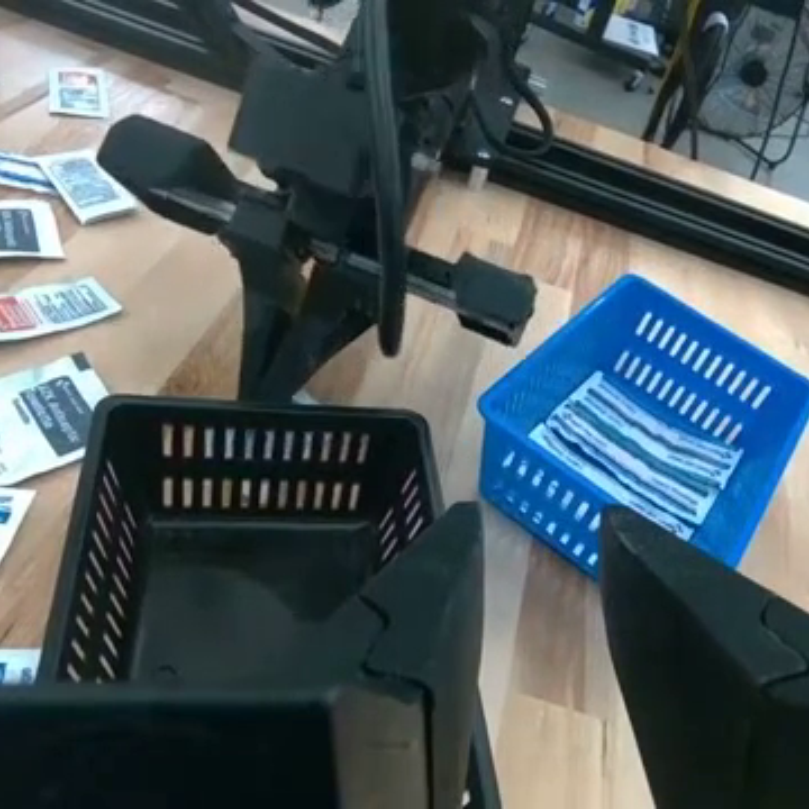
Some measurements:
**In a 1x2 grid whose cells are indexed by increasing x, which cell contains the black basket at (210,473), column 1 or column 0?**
Column 0

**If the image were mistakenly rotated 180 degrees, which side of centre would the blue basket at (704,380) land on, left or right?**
Left

